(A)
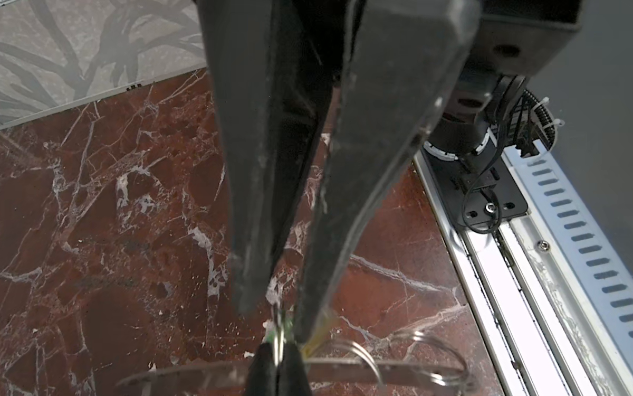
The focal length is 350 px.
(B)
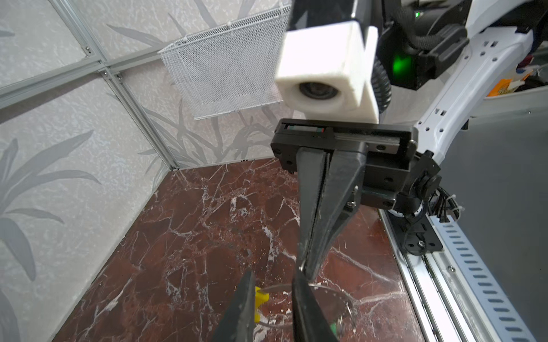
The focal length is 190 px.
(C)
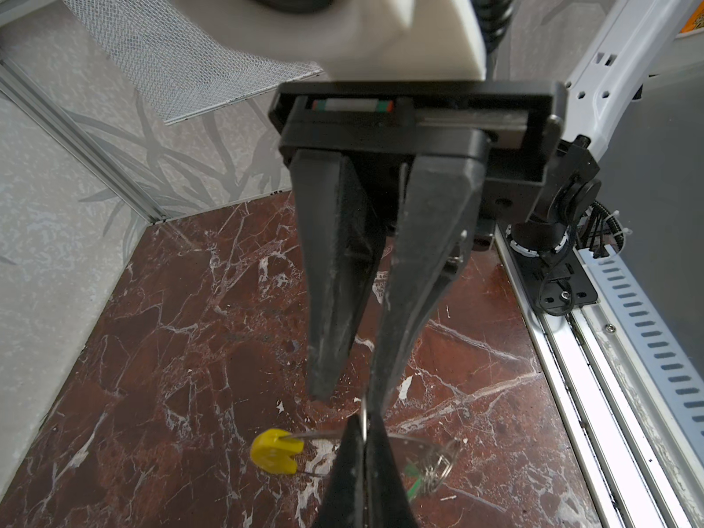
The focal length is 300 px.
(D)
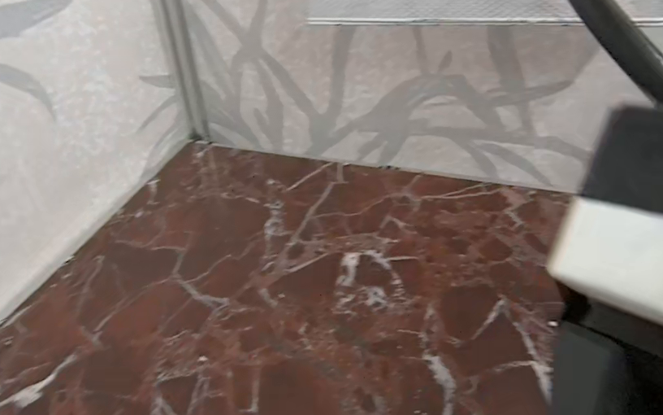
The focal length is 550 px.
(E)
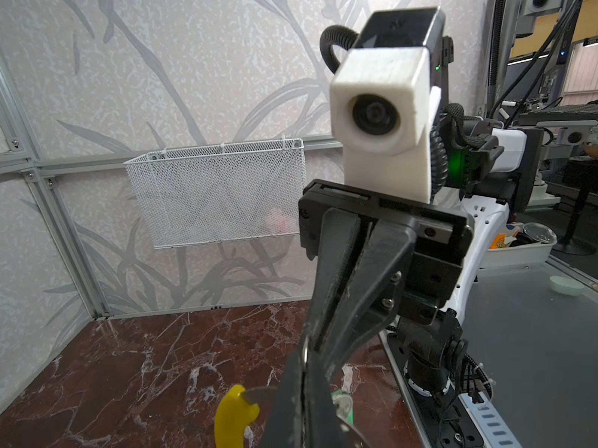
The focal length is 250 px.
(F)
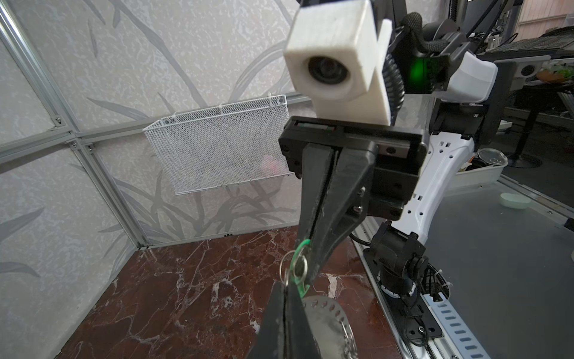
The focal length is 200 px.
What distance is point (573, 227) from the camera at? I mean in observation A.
0.362 metres
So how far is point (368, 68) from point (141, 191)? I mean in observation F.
0.790 metres
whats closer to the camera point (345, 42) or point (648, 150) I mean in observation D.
point (648, 150)
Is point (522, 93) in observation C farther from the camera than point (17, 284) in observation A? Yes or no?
no
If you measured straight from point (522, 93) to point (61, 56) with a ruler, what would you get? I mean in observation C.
0.745 metres
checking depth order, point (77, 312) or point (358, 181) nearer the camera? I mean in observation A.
point (358, 181)
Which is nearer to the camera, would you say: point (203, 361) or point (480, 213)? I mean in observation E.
point (480, 213)
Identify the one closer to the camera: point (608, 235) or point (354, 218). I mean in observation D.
point (608, 235)
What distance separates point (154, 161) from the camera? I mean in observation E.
0.492 metres
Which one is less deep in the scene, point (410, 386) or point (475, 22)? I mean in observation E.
point (410, 386)
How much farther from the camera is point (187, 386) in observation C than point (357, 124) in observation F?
0.293 metres
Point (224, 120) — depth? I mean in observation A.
0.083 metres
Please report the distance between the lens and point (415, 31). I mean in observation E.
0.087 metres
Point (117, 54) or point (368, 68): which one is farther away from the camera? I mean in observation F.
point (117, 54)
